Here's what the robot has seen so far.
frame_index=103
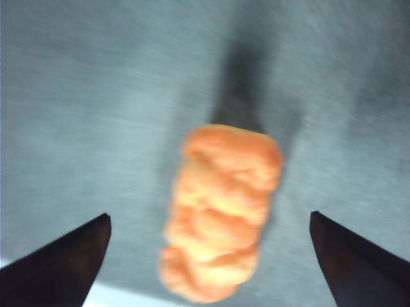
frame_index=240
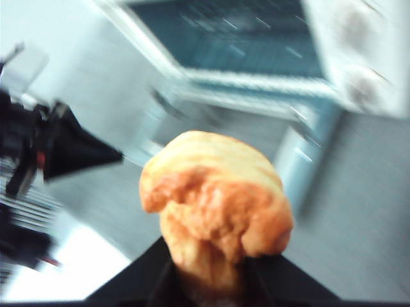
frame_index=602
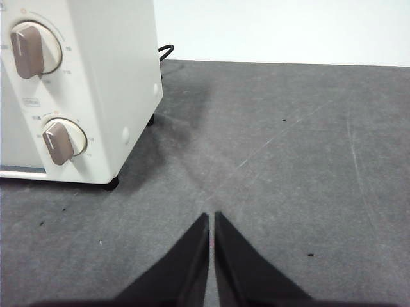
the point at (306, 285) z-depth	21.8 cm.
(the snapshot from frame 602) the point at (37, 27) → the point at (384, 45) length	65.5 cm.
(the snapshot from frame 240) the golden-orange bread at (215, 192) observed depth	7.6 cm.
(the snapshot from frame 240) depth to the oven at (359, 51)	24.4 cm.
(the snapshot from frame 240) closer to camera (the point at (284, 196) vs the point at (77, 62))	The point at (284, 196).
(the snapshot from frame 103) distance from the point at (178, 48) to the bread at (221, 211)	10.2 cm.
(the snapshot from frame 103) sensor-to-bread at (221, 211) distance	14.8 cm.
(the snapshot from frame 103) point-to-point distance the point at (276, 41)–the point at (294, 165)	7.5 cm.
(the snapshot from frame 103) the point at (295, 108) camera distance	17.3 cm.
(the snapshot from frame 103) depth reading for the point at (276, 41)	16.7 cm.
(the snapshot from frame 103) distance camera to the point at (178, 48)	17.8 cm.
